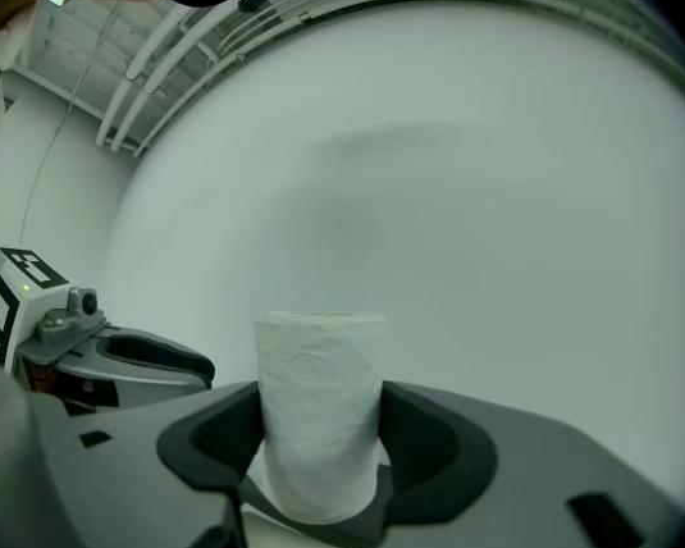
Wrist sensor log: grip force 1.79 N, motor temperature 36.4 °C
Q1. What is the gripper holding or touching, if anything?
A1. The gripper is holding a white paper-like roll between its black fingertips.

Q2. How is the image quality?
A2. Soft, hazy, with wide-angle distortion

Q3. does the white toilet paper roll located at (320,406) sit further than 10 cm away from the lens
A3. nope

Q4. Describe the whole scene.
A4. A gripper with grey jaws and black fingertips holds a white roll in front of a large, plain pale wall. Another gripper-like device with a black-and-white square marker is at the left. White pipes run along the ceiling at the top left.

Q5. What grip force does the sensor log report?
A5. The reported grip force is 1.79 N.

